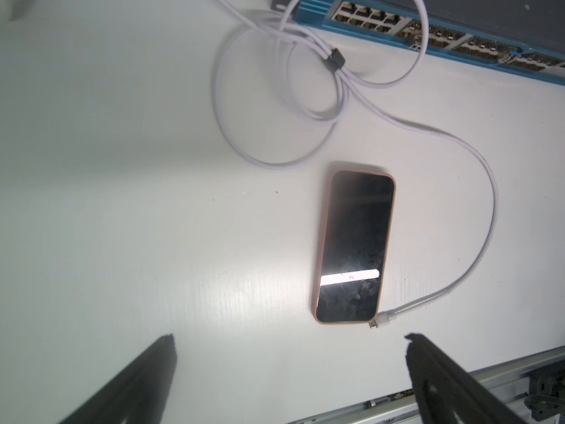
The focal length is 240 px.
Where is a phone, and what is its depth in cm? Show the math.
Location: (358, 206)
Endpoints: (341, 322), (363, 171)
Size in the image = sqrt((363 - 341)**2 + (322 - 171)**2) = 153 px
Actual size ~ 14.8 cm
Depth = focal length * actual size / size in the image = 240 * 14.8 / 153 = 23.2 cm
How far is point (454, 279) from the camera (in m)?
0.294
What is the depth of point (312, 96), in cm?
22.6
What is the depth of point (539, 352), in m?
0.350
